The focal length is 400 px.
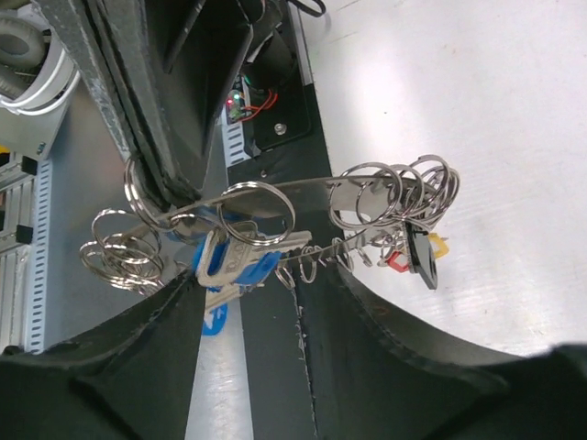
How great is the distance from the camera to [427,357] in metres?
0.065

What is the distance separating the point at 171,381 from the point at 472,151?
13.98 inches

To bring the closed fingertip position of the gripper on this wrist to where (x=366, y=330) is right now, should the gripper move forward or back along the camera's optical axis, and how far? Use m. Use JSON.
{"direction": "back", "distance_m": 0.063}

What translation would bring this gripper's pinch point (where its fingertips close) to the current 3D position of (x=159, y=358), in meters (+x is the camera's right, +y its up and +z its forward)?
(-0.017, -0.010, -0.068)

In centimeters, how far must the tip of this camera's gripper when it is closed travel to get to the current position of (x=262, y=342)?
28.2

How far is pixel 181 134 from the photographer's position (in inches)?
4.41

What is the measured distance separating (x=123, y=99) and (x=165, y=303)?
5.6 cm

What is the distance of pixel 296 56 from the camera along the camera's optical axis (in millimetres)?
473

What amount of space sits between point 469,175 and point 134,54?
334 mm

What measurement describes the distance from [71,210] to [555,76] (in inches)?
24.50

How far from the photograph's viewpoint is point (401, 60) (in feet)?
1.390

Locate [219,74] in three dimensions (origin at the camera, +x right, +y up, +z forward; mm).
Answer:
(-27, 52, 140)

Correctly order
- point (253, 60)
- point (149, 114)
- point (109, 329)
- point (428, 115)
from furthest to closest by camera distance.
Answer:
point (253, 60), point (428, 115), point (149, 114), point (109, 329)

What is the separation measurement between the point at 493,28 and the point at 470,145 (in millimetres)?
120

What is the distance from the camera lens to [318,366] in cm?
38.0

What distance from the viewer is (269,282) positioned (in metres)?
0.421

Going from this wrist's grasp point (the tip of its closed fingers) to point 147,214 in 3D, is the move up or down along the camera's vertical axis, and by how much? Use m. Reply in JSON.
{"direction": "up", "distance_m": 0.021}

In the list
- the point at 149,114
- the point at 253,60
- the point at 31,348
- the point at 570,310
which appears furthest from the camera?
the point at 31,348

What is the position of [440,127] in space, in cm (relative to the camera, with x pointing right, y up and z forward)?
(14.0, 8.8, 39.0)

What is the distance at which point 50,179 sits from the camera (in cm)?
62.3

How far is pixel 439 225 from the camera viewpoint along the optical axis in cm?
36.8

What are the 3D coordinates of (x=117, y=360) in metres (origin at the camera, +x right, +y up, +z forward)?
(-0.028, -0.023, 0.061)

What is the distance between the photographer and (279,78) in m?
0.465

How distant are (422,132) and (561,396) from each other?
0.389 m

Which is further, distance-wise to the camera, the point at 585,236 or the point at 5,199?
the point at 5,199

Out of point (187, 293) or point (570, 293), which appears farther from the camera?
point (570, 293)

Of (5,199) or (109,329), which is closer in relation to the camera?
(109,329)
